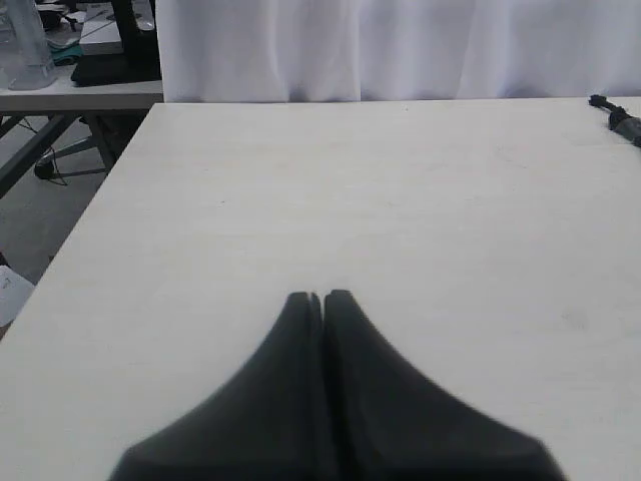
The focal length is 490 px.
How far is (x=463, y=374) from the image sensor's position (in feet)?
1.034

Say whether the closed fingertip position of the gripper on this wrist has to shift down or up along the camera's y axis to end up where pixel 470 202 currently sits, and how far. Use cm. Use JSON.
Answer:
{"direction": "up", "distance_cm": 4.6}

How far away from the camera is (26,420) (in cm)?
29.3

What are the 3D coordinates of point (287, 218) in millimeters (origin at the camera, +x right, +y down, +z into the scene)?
(-28, 1, 453)

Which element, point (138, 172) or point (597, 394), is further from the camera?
point (138, 172)

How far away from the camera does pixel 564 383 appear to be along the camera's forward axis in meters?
0.309

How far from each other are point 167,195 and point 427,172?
265mm

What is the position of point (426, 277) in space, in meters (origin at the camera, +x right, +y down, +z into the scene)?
(0.085, 0.046, 0.388)

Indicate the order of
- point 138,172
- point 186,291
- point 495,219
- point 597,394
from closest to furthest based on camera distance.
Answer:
point 597,394, point 186,291, point 495,219, point 138,172

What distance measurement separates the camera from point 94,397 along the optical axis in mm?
305

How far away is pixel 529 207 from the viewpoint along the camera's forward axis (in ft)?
1.516

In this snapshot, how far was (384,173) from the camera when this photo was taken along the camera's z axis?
516 mm

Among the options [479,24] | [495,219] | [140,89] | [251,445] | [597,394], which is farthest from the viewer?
[140,89]

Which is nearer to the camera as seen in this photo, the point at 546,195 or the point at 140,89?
the point at 546,195

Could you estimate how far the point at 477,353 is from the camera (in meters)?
0.329

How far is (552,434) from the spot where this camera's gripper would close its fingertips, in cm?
22.8

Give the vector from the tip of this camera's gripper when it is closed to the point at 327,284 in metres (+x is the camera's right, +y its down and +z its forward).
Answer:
(0.005, 0.019, 0.264)

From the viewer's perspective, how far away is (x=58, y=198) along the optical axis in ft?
5.972

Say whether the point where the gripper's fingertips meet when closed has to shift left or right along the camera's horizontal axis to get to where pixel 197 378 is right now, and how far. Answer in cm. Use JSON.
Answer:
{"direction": "left", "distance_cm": 7.9}

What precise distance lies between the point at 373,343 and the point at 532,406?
25.5 centimetres

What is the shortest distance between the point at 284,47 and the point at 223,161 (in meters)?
0.189

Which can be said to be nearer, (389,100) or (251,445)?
(251,445)

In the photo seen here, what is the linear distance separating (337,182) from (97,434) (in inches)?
12.08

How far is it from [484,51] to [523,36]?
1.99 inches

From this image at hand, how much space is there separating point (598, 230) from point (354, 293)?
22.7 centimetres

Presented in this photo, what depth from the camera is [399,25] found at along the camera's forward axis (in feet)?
2.017

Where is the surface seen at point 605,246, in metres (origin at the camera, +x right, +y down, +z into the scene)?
(0.239, 0.023, 0.415)
